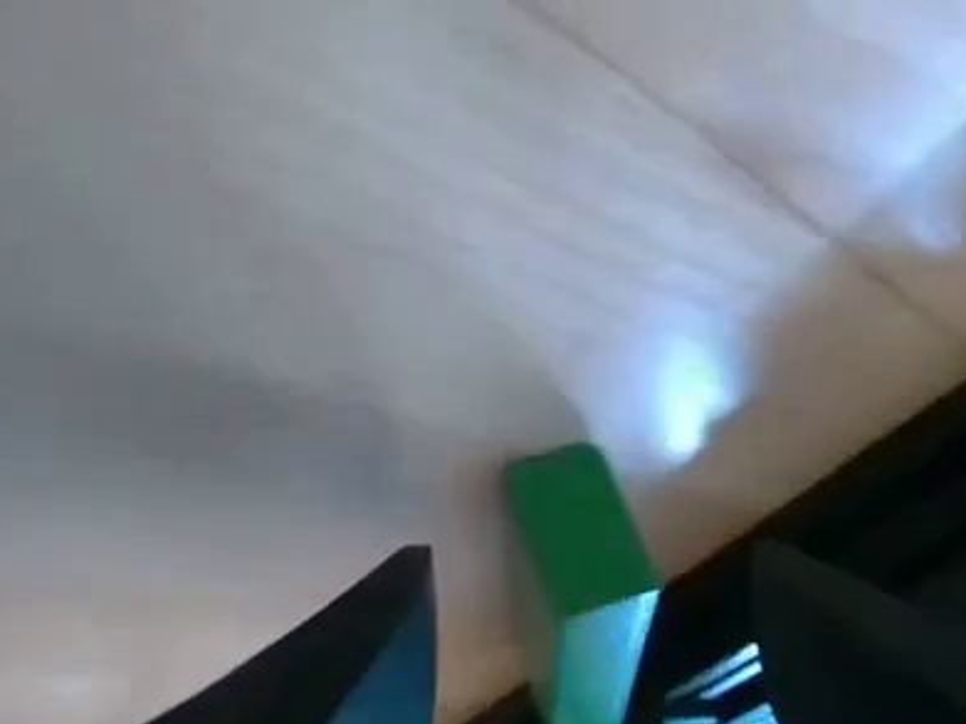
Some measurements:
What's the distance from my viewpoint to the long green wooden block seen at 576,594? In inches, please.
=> About 4 inches.
